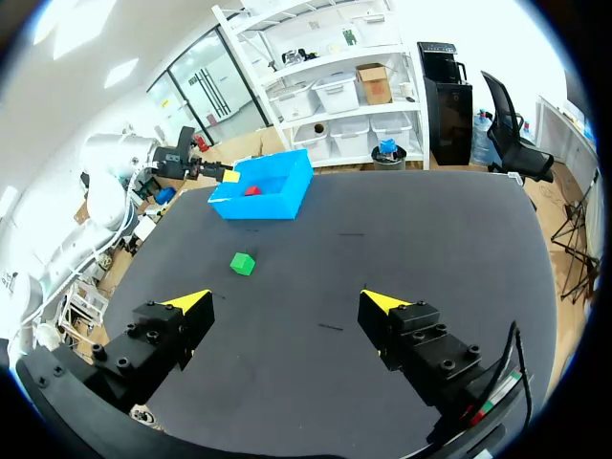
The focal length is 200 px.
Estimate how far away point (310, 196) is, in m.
0.450
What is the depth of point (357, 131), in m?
1.351
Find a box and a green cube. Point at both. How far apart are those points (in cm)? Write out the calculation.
Box: at (280, 203), depth ≈ 38.9 cm
Green cube: at (243, 263), depth ≈ 35.0 cm
Offset in the image plane ≈ 12.8 cm
Depth offset = 38.9 − 35.0 = 3.9 cm
Total distance = √(offset in the image plane² + depth offset²) = √(12.8² + 3.9²) = 13.4 cm
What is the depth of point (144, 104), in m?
3.273
